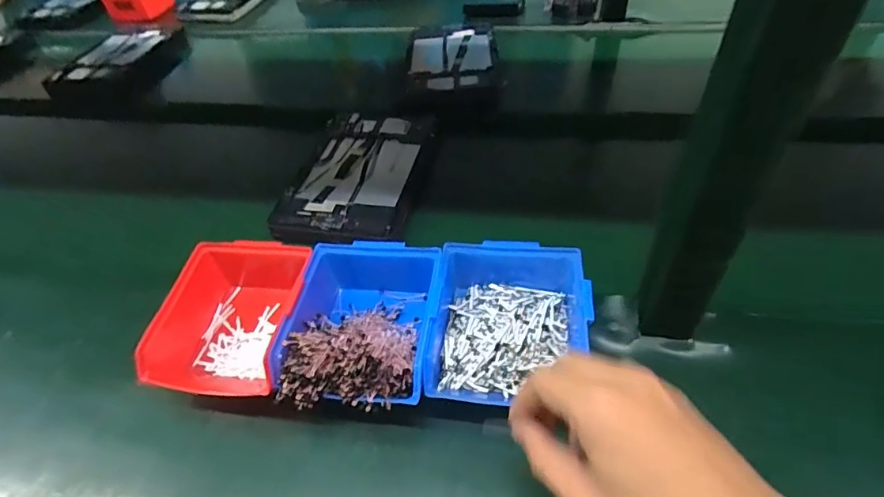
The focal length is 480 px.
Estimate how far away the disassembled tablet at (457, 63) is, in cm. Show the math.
Edge pixels: (406, 59), (497, 59)
True size: about 15.2 cm
Size in the image = 497 - 406 = 91 px
Depth = focal length * true size / size in the image = 480 * 15.2 / 91 = 80.2 cm
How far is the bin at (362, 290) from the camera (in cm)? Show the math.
Edge pixels: (270, 353), (424, 352)
True size: about 13.7 cm
Size in the image = sqrt((424 - 270)^2 + (353 - 352)^2) = 154 px
Depth = focal length * true size / size in the image = 480 * 13.7 / 154 = 42.7 cm
